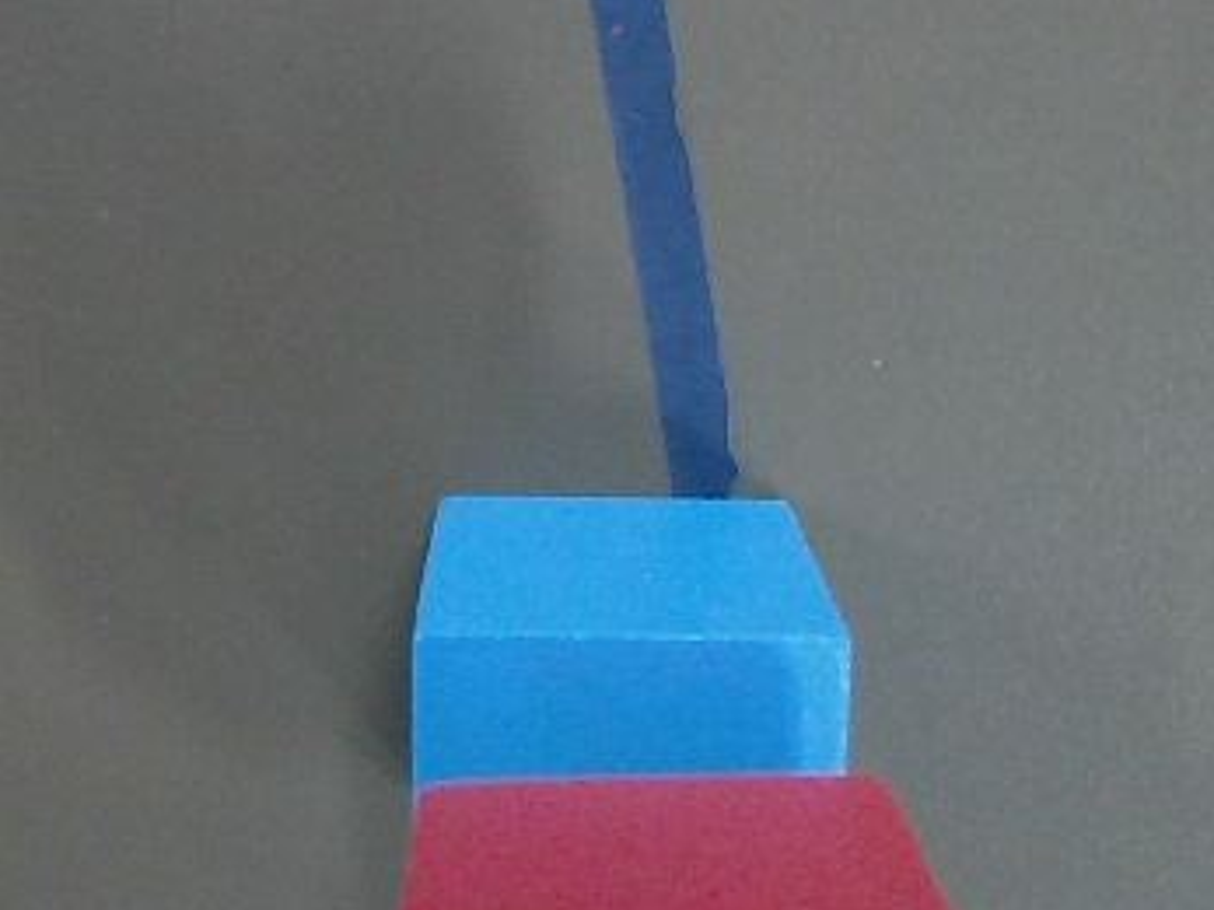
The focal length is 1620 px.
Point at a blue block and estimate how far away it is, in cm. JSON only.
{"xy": [600, 635], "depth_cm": 17.5}
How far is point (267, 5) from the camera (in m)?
0.218
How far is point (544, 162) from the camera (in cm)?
22.3
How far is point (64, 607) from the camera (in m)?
0.232
